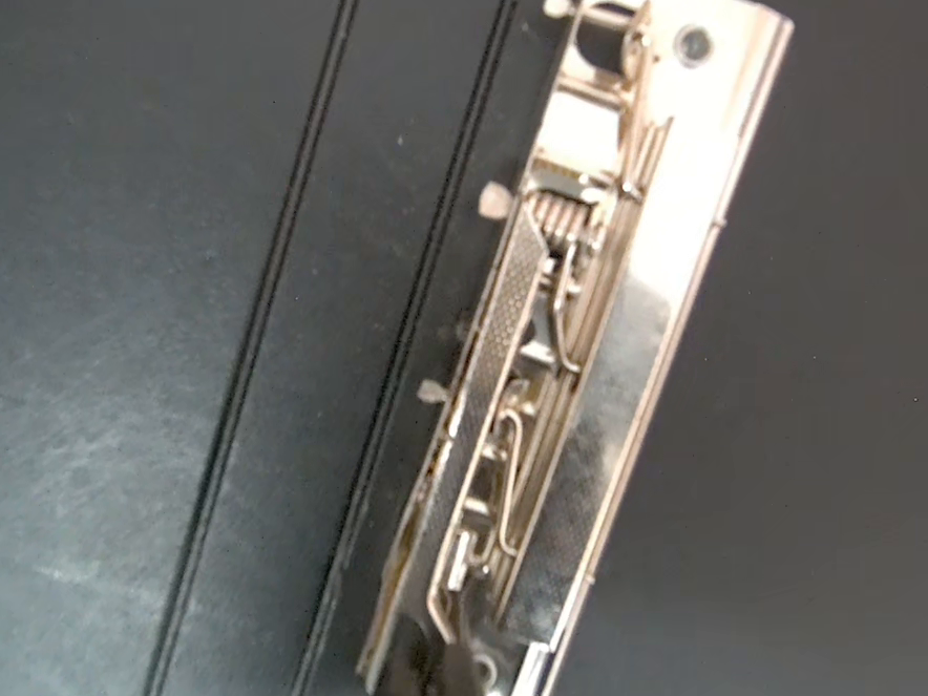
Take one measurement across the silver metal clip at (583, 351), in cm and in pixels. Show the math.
Real size: about 2.7 cm
Opposite edges: (475, 314), (662, 379)
Size in the image = sqrt((662 - 475)^2 + (379 - 314)^2) = 198 px
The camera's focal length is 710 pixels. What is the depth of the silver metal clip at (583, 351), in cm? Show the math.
Distance = focal length * real size / size in the image = 710 * 2.7 / 198 = 9.7 cm
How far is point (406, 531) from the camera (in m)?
0.102
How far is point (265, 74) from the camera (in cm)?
9.2
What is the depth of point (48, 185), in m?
0.093
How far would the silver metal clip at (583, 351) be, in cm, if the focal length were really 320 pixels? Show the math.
Distance = focal length * real size / size in the image = 320 * 2.7 / 198 = 4.4 cm
